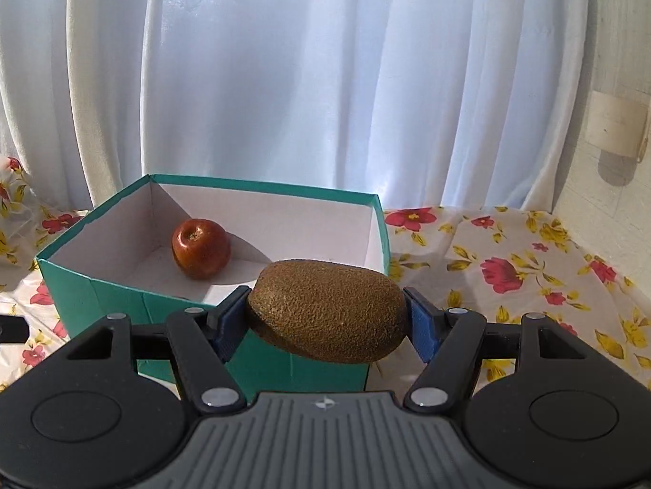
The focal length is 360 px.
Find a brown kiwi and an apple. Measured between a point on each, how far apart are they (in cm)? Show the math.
Brown kiwi: pixel (327, 310), depth ≈ 11.2 cm
Apple: pixel (200, 248), depth ≈ 37.9 cm
Difference in the image plane ≈ 14.0 cm
Depth difference = 37.9 − 11.2 = 26.7 cm
Straight-line distance = √(difference in the image plane² + depth difference²) = √(14.0² + 26.7²) = 30.1 cm
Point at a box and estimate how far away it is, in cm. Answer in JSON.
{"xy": [97, 284], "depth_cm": 21.7}
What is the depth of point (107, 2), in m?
0.37
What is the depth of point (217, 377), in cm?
6.2
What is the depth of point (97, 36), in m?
0.39
